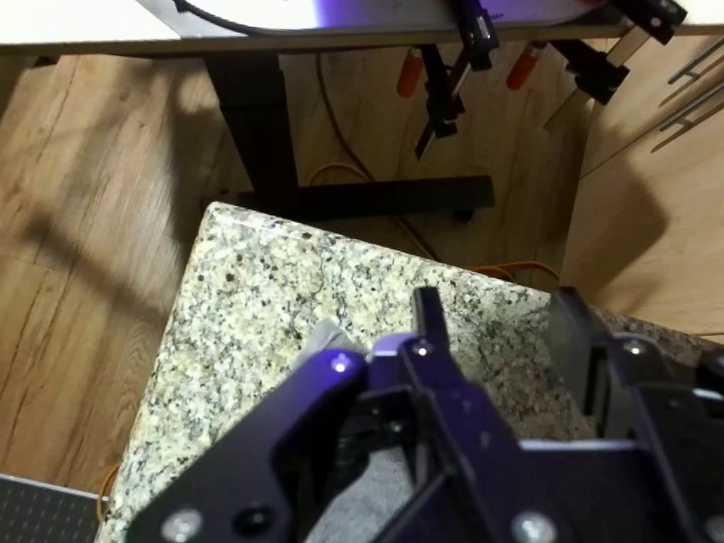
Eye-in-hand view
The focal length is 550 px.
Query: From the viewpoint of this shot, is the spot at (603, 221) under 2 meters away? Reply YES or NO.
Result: YES
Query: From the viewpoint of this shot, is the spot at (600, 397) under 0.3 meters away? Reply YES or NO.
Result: YES
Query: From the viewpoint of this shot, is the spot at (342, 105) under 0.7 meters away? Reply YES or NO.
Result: NO
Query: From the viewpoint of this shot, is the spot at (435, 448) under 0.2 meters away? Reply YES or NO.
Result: YES
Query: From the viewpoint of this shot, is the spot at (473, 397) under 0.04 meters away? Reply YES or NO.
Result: NO
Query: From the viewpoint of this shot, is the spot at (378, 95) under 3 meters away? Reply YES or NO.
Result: YES
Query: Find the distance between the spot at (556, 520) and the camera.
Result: 0.069 meters
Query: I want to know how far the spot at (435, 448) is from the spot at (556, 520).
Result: 0.028 meters
